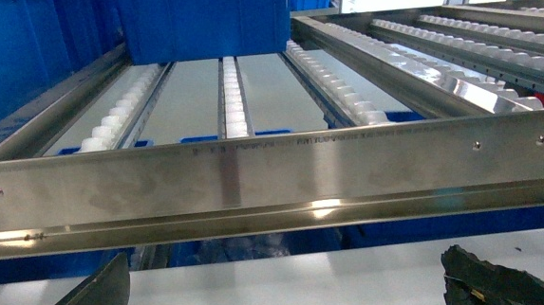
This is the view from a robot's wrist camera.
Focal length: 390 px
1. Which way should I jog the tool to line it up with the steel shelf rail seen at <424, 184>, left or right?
right
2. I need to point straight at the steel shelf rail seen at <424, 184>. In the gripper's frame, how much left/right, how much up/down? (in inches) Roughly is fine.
6 inches right, then 4 inches down
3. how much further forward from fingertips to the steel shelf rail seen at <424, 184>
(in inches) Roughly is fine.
8 inches
